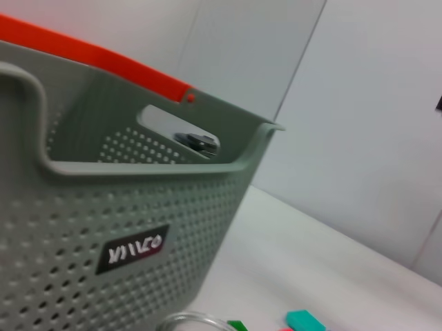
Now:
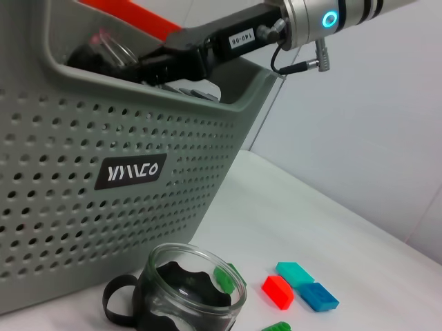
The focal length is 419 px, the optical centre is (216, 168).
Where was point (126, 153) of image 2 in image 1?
[127, 232]
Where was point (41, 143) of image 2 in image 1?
[39, 240]
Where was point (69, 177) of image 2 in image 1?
[68, 268]
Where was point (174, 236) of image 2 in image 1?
[179, 300]
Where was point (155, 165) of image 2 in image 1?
[158, 237]
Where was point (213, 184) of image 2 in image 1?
[217, 241]
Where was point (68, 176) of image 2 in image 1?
[67, 267]
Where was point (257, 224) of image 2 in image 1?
[262, 268]
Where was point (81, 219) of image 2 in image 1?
[82, 306]
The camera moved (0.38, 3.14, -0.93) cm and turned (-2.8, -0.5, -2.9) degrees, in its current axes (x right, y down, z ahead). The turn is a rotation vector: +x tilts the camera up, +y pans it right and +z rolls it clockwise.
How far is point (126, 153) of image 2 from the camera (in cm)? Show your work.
Same point in image 1: (127, 232)
Lens distortion: small
Without the rotation = (127, 232) rotated by (2.8, 0.5, 2.9) degrees = (129, 207)
Shift in y = 207 - 153 = 54 px
Pixels from centre = 207 - 168 = 39 px
Depth = (focal length * move down - pixels from centre * move ahead) / shift = (419 * 3.14 - 39 * (-0.93)) / 54 = (1315.66 - (-36.27)) / 54 = 1351.93 / 54 = 25.0 cm
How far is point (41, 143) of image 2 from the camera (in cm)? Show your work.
Same point in image 1: (39, 240)
Lens distortion: small
Without the rotation = (39, 240) rotated by (2.8, 0.5, 2.9) degrees = (42, 210)
Shift in y = 210 - 143 = 67 px
Pixels from centre = 210 - 168 = 42 px
Depth = (focal length * move down - pixels from centre * move ahead) / shift = (419 * 3.14 - 42 * (-0.93)) / 67 = (1315.66 - (-39.06)) / 67 = 1354.72 / 67 = 20.2 cm
